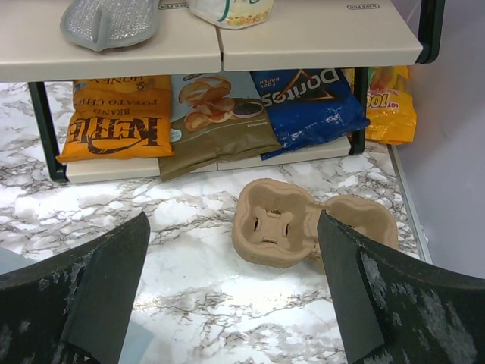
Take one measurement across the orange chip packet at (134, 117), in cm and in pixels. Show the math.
Actual size ≈ 15.0 cm
Edge pixels: (70, 121), (170, 115)
Size in pixels = √((170 − 70)² + (121 − 115)²) = 100 px
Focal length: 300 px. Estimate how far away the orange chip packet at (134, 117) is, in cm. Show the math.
Depth = focal length × actual size ÷ size in pixels = 300 × 15.0 ÷ 100 = 45.0 cm
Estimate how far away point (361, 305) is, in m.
0.095
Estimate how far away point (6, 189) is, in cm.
45.5
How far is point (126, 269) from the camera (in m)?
0.121
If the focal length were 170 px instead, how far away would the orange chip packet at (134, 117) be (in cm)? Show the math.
Depth = focal length × actual size ÷ size in pixels = 170 × 15.0 ÷ 100 = 25.5 cm
